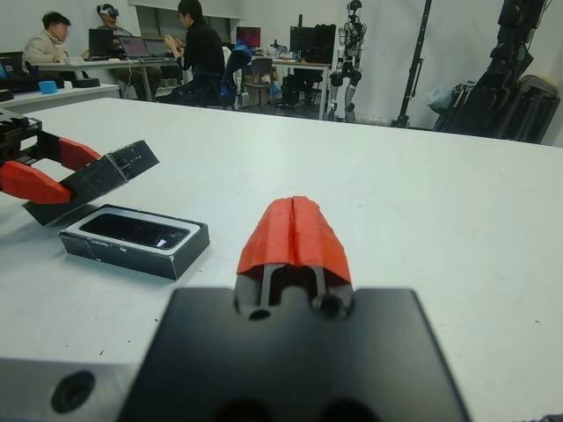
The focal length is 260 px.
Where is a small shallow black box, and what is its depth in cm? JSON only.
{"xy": [169, 263], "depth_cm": 18.7}
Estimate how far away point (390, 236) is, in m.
0.254
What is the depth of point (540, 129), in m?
2.376
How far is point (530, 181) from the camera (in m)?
0.381
